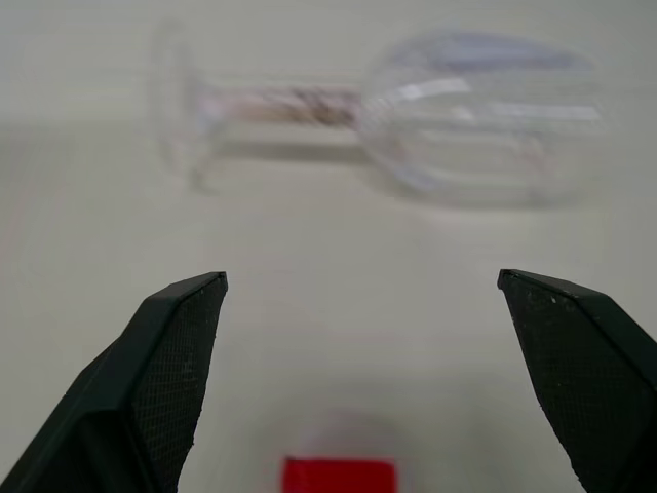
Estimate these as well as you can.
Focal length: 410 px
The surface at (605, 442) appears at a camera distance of 2.6 inches.
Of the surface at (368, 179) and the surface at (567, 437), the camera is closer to the surface at (567, 437).
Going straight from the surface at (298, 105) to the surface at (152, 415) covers 8.2 inches.
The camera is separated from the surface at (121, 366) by 2.4 inches.
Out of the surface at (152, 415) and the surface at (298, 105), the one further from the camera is the surface at (298, 105).
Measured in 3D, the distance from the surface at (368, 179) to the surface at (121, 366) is 6.6 inches.
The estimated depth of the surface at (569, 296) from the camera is 3.0 inches.
